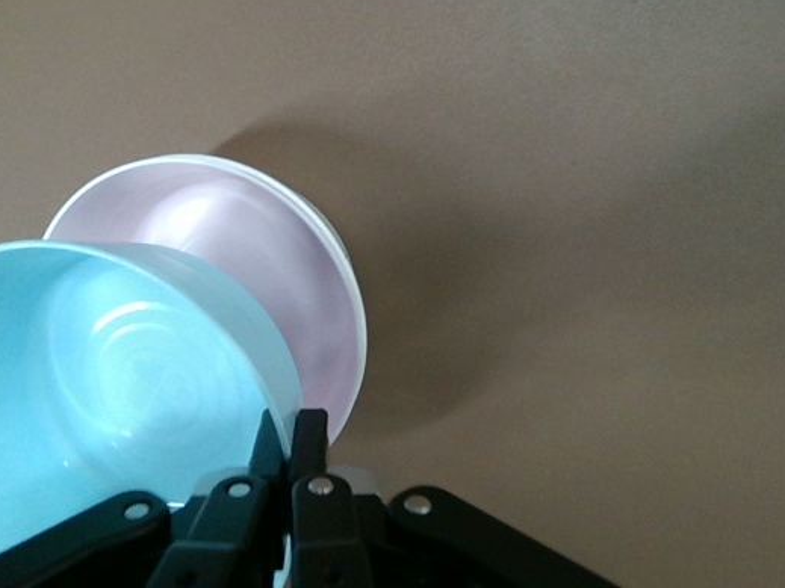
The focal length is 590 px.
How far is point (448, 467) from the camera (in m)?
0.239
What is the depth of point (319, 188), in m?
0.228
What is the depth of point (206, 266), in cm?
16.8
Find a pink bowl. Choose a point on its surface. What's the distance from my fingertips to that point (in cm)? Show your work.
Where the fingertips would meet: pixel (295, 440), depth ≈ 16.4 cm
Pink bowl: pixel (269, 262), depth ≈ 22.3 cm
Ahead = object depth − fingertip depth = 22.3 − 16.4 = 5.9 cm
Right of the fingertips ≈ -1.3 cm
Down from the fingertips ≈ -4.7 cm
Total distance = √(ahead² + right² + down²) = √(5.9² + (-1.3)² + (-4.7)²) = 7.7 cm
